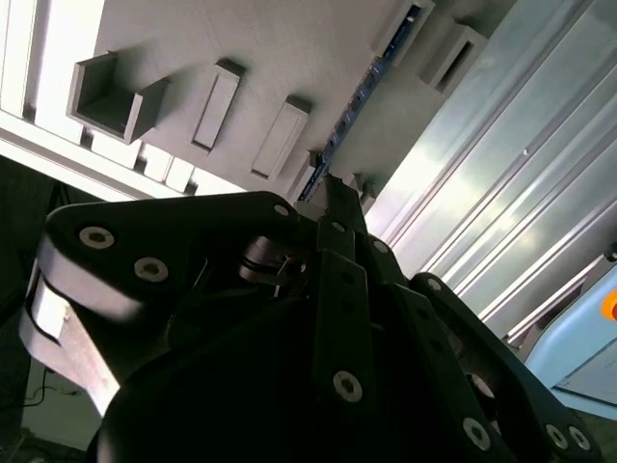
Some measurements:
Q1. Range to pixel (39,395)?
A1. 1.632 m

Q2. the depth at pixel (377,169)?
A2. 0.268 m

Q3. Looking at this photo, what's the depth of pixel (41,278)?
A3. 0.076 m

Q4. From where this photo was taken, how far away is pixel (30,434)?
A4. 1.801 m

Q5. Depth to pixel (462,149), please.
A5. 0.264 m

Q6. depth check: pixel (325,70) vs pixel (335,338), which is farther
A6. pixel (325,70)

